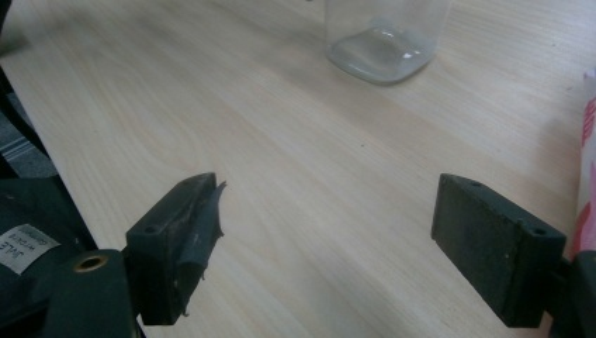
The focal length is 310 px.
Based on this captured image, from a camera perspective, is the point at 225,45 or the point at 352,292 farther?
the point at 225,45

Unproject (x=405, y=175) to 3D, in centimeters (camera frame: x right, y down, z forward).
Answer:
(6.1, 0.4, 17.2)

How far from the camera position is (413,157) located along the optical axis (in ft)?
0.59

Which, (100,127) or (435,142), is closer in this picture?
(435,142)

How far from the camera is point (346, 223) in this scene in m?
0.16

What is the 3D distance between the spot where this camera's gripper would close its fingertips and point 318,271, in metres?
0.05

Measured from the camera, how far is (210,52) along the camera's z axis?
0.839 ft

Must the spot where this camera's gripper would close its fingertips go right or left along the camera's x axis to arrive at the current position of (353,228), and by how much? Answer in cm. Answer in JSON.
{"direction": "right", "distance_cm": 2.0}

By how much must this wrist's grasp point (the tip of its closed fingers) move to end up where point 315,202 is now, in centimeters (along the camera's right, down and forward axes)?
(0.1, 1.1, 5.3)

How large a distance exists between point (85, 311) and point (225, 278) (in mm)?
100

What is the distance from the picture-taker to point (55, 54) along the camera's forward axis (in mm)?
270

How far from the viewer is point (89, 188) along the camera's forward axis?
18.0 cm

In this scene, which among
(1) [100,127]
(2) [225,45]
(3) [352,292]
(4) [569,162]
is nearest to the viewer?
(3) [352,292]

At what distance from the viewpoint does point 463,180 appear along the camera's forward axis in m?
0.09

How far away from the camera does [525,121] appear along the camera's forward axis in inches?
7.48

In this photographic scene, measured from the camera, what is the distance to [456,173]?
17.1 cm

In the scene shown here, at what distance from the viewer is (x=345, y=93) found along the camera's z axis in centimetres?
21.5

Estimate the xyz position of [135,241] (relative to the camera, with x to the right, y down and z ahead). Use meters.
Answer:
(-0.034, 0.015, 0.063)

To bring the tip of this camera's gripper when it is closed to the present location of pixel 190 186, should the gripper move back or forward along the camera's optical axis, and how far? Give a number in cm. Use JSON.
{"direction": "back", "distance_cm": 2.7}

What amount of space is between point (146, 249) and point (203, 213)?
0.02 meters

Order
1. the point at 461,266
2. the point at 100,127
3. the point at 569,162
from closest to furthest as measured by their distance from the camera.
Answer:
the point at 461,266 < the point at 569,162 < the point at 100,127

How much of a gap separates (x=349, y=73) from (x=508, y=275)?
0.18 metres

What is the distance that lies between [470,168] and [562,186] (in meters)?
0.05

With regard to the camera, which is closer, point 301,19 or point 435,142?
point 435,142

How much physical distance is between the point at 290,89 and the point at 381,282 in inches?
5.66

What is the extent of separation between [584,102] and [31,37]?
45.6 cm

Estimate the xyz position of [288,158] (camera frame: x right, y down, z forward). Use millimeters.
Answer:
(-5, -6, 184)
